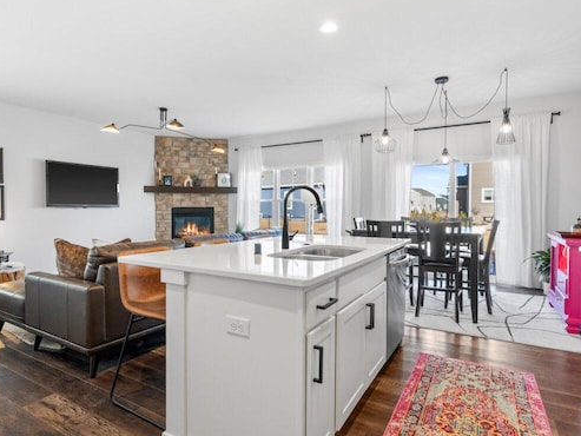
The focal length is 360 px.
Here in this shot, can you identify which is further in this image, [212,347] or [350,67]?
[350,67]

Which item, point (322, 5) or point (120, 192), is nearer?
point (322, 5)

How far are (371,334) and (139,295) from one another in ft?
4.78

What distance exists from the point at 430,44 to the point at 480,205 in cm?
323

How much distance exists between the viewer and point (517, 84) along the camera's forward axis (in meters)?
4.43

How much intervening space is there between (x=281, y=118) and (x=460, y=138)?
289 cm

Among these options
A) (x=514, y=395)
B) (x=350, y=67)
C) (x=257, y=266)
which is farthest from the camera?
(x=350, y=67)

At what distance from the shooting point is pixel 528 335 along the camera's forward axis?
328 cm

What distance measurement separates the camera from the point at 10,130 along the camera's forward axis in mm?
5314

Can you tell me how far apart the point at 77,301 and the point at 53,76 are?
3054 millimetres

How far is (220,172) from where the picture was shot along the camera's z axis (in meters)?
7.90

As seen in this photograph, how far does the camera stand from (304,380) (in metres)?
1.39

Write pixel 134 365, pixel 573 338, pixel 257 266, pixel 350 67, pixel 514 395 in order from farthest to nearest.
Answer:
pixel 350 67, pixel 573 338, pixel 134 365, pixel 514 395, pixel 257 266

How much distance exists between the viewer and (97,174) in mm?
6348

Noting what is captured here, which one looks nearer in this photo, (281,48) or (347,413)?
(347,413)

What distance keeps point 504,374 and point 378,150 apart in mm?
3075

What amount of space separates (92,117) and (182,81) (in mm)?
2649

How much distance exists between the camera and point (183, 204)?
7.59m

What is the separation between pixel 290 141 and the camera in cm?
718

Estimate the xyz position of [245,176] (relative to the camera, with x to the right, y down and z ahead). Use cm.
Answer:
(-97, -90, 769)

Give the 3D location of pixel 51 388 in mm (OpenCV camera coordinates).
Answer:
(-1551, 1104, 2305)

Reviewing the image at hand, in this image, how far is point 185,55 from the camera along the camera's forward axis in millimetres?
3617

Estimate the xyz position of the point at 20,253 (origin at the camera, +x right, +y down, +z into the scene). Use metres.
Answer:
(-4.13, 0.55, 5.43)
